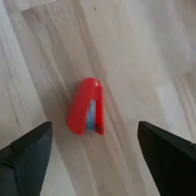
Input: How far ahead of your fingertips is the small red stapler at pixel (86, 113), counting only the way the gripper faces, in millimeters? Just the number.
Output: 10
